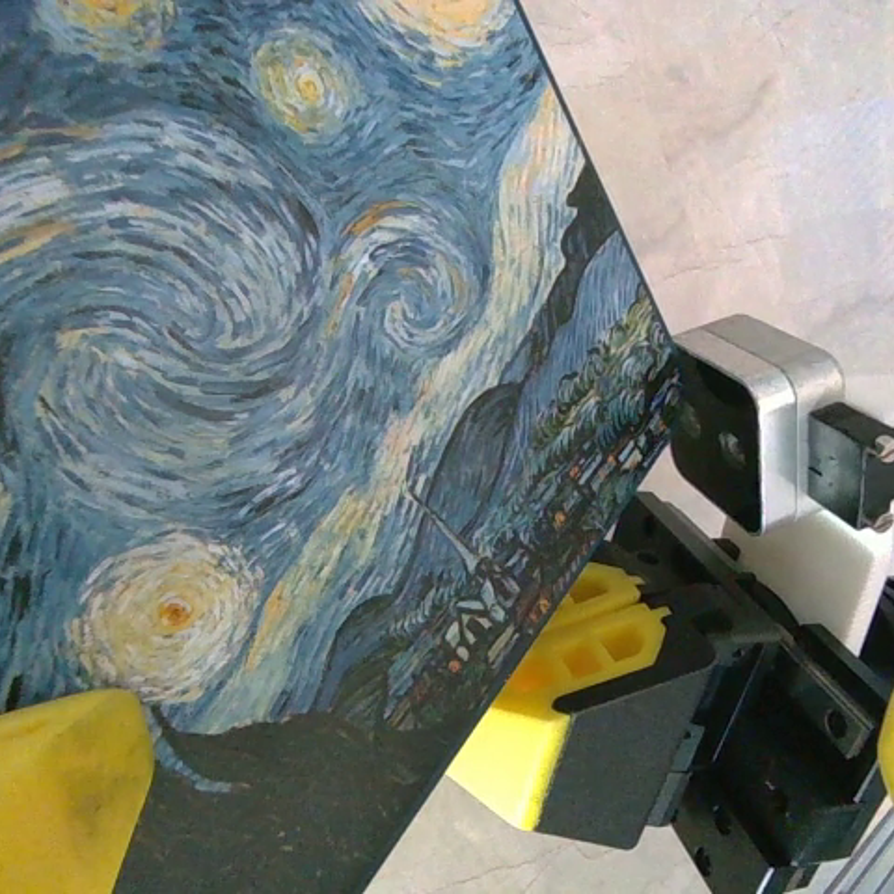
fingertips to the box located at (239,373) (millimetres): 60
